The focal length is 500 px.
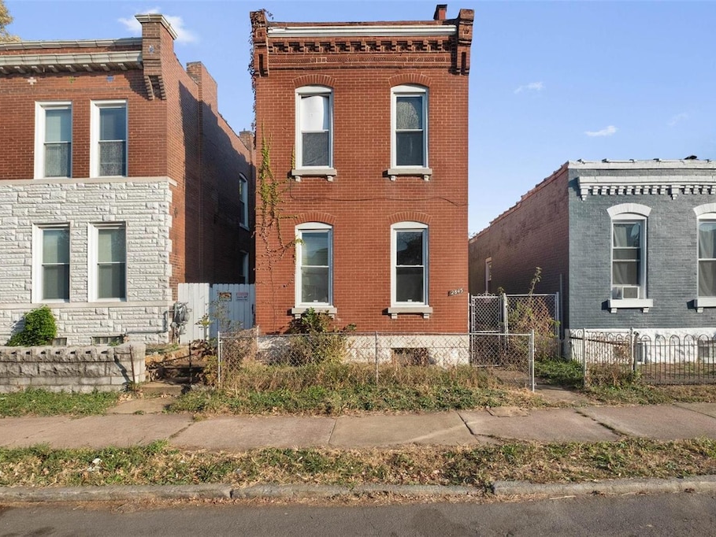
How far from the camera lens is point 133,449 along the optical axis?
617 cm

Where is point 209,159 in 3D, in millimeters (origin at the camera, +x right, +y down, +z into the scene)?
(-4580, -3375, 15357)

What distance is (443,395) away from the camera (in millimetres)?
8472

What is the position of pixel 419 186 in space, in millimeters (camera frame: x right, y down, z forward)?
(1453, -1946, 11746)

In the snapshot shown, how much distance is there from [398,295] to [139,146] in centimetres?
760

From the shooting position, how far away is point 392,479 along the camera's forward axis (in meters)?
5.25

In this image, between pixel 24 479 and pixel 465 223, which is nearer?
pixel 24 479

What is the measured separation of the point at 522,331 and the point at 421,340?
8.15ft

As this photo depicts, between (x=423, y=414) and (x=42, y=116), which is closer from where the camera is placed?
(x=423, y=414)

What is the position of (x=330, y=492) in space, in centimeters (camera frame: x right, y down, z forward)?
(-28, 228, 504)

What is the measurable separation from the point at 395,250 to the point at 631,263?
6.03m

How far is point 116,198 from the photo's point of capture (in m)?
12.5

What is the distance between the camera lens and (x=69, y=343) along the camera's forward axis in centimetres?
1239

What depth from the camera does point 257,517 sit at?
4.68m

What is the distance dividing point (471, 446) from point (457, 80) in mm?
8775

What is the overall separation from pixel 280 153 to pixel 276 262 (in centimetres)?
261

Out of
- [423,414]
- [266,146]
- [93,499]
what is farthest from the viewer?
[266,146]

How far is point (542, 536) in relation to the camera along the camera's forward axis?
428 centimetres

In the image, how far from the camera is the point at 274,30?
11.7m

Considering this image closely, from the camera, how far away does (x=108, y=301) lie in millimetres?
12462

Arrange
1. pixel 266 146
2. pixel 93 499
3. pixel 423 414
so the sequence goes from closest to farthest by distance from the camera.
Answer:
pixel 93 499 < pixel 423 414 < pixel 266 146

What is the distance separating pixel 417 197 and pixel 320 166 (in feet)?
7.96
